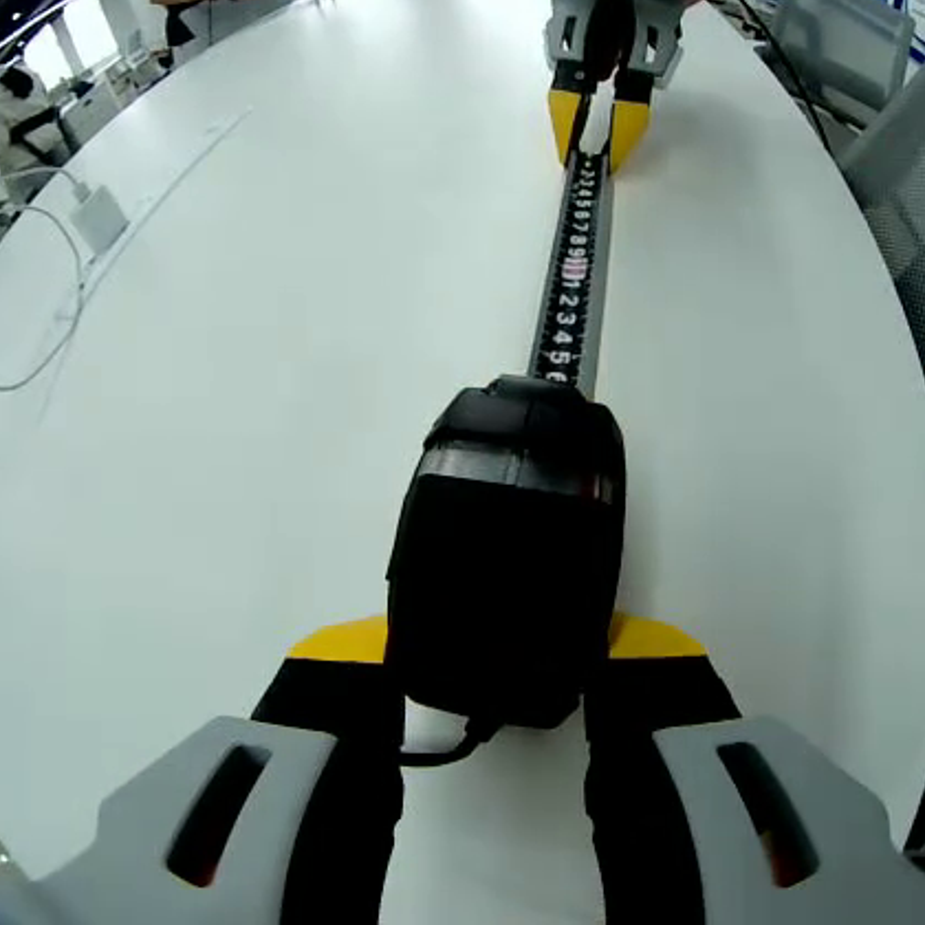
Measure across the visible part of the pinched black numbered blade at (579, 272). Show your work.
Physical size ~ 2.8 cm
Endpoints: (548, 269), (605, 276)
Size in the image = sqrt((605 - 548)**2 + (276 - 269)**2) = 57 px
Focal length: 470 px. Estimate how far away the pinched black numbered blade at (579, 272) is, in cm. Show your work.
Distance = focal length * physical size / size in the image = 470 * 2.8 / 57 = 23.1 cm
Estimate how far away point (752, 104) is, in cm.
33.5
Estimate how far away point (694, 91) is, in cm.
34.5
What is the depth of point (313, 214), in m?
0.268
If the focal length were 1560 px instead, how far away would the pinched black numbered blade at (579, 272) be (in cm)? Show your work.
Distance = focal length * physical size / size in the image = 1560 * 2.8 / 57 = 76.6 cm
